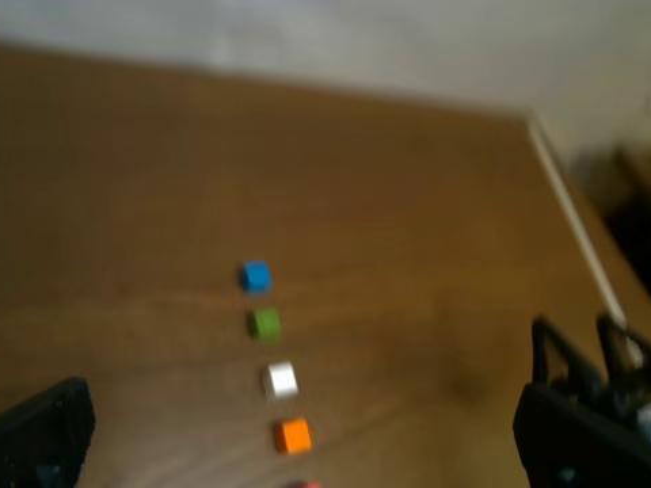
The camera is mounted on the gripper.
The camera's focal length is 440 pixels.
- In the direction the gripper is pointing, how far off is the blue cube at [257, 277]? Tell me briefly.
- It's 37.4 centimeters.
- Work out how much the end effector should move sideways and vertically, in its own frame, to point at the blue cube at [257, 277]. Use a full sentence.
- It's 7.3 centimeters left and 19.3 centimeters down in the gripper's frame.
